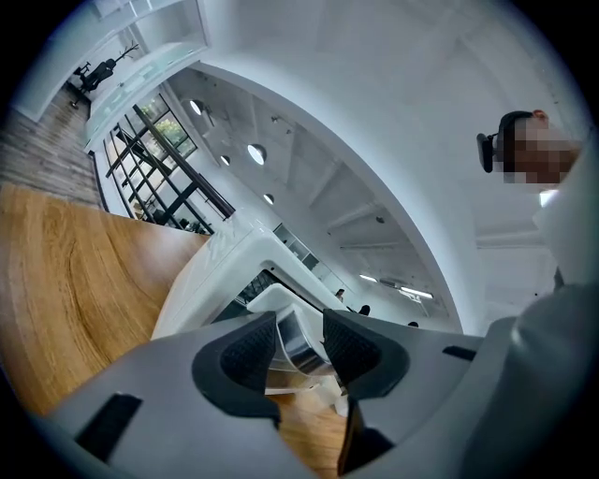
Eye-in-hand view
Please tell me the depth of the surface at <311, 226> as seen from the camera. Tell me briefly.

209.0 in, roughly.

Does the surface at <357, 286> or the surface at <213, 312> sit farther from the camera? Answer in a sentence.

The surface at <357, 286> is the more distant one.

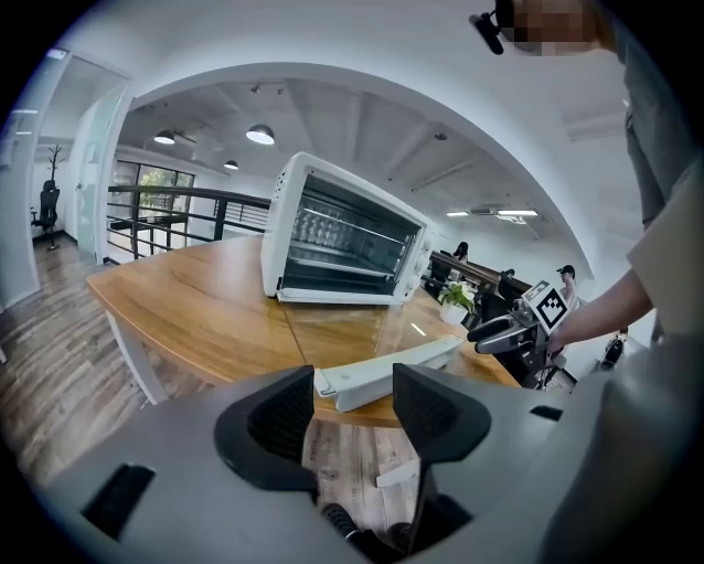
Please tell me the depth of the surface at <356, 253> as seen from the camera. Tell me briefly.

24.5 in, roughly.

Does the surface at <458, 363> or the surface at <390, 368> sit farther from the camera? Answer in a sentence.

The surface at <458, 363> is the more distant one.

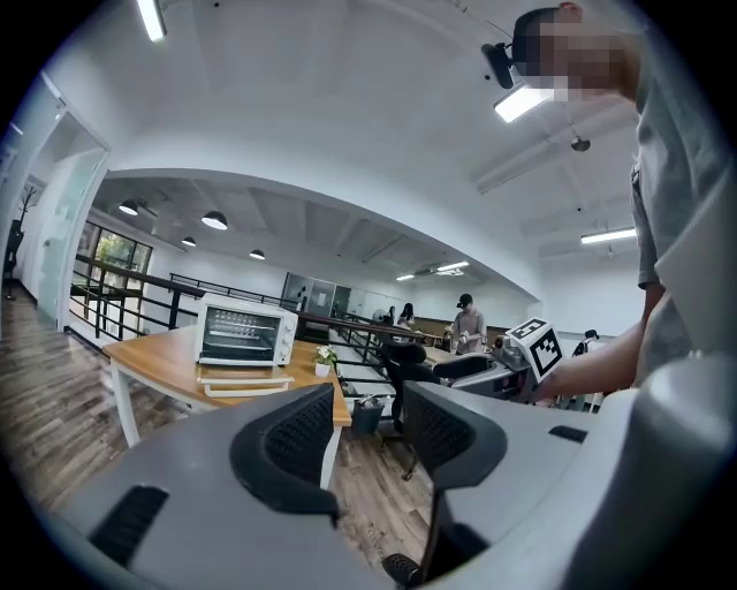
Please tell me the depth of the surface at <306, 174> as seen from the camera. Tell me briefly.

60.1 in, roughly.

Does the surface at <424, 183> or the surface at <518, 221> sit farther from the camera? Answer in a sentence.

The surface at <518, 221> is the more distant one.

